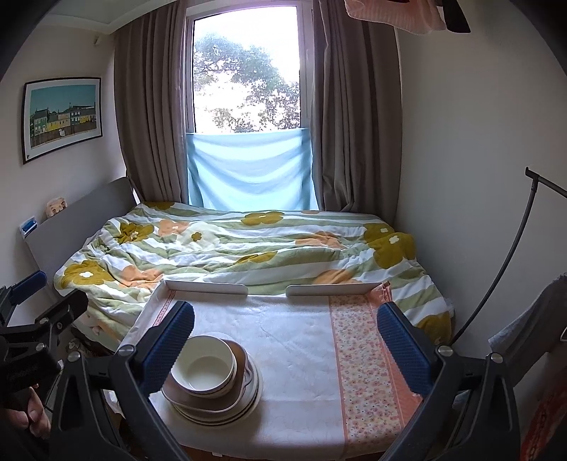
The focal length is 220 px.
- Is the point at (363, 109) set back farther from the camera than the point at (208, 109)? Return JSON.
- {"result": false}
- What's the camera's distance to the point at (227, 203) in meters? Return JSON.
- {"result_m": 1.76}
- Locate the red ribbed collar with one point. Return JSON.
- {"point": null}
